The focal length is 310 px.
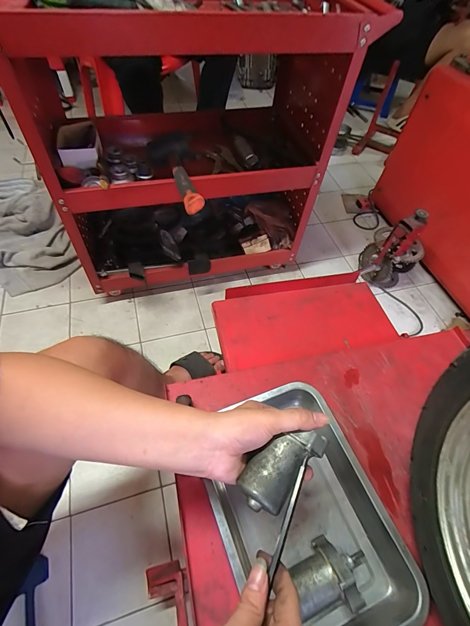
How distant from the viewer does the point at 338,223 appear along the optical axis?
1.308 meters

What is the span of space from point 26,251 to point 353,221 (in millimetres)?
1241

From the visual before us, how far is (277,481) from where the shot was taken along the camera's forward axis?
0.987 ft

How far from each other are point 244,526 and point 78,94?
254.2 cm

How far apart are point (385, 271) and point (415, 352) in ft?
1.700

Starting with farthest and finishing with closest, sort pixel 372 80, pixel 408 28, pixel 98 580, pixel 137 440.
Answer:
pixel 372 80, pixel 408 28, pixel 98 580, pixel 137 440

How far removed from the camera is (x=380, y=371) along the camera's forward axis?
0.579 m

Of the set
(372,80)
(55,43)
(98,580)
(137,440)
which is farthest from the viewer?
(372,80)

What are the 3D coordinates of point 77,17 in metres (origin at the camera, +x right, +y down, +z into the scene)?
(-0.224, -0.421, 0.445)

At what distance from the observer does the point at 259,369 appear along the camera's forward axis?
1.844 feet

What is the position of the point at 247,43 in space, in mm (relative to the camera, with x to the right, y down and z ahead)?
(21, -453, 526)

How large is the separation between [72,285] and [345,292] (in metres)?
0.882

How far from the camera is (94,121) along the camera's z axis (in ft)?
3.088

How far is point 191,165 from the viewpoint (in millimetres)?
859

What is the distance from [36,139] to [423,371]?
91.2cm

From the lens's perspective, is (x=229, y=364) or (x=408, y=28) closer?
(x=229, y=364)

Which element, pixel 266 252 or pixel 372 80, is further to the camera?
pixel 372 80

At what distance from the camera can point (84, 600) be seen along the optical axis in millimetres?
611

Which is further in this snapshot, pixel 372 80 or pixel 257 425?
pixel 372 80

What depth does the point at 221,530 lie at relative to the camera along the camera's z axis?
38.8 centimetres

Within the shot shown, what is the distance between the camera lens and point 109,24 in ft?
1.499

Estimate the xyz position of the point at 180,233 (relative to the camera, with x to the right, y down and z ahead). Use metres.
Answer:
(-0.184, -0.266, 1.049)

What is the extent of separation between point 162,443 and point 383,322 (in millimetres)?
508
